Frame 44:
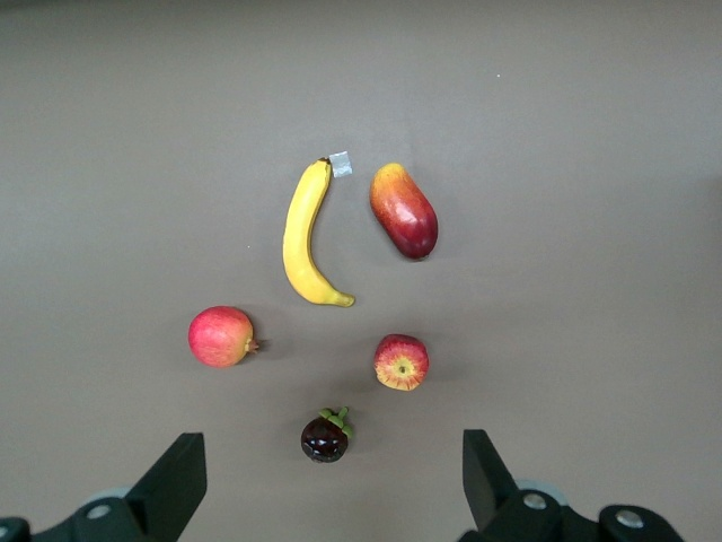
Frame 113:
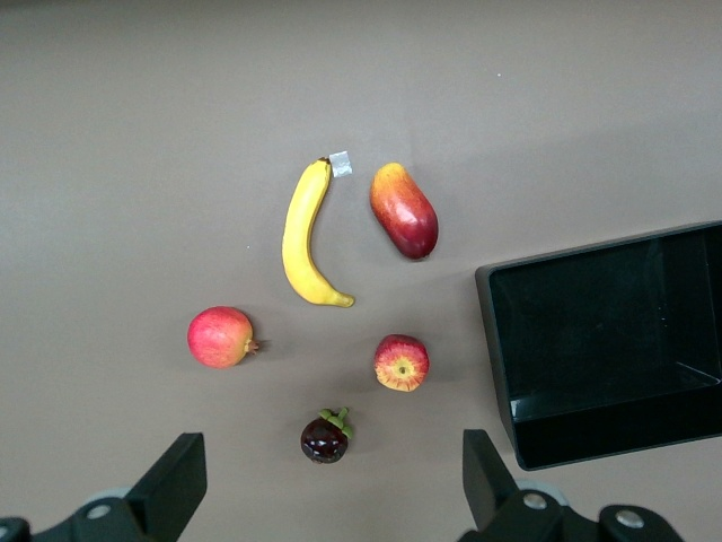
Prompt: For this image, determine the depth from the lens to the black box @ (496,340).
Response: The distance between the lens and the black box @ (496,340) is 48.7 cm.

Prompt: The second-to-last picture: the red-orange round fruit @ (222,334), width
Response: In reality, the red-orange round fruit @ (222,334) is 7.9 cm wide.

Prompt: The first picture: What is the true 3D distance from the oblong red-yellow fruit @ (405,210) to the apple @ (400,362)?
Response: The estimated distance from the apple @ (400,362) to the oblong red-yellow fruit @ (405,210) is 18.0 cm.

